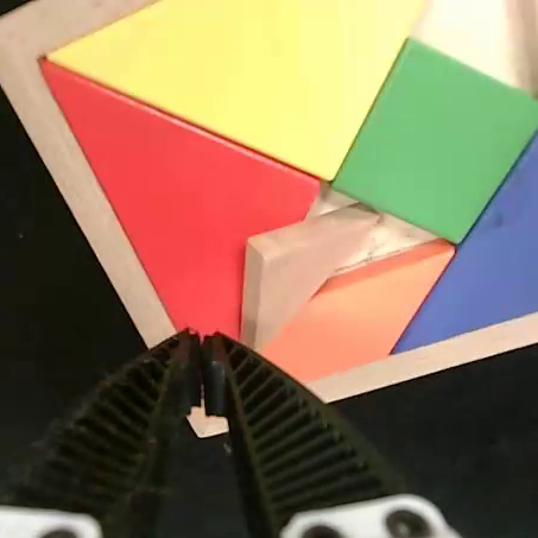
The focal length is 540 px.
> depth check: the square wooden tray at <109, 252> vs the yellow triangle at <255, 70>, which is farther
the square wooden tray
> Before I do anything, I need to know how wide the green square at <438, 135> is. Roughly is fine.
approx. 36 mm
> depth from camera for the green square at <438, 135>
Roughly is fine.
approx. 122 mm
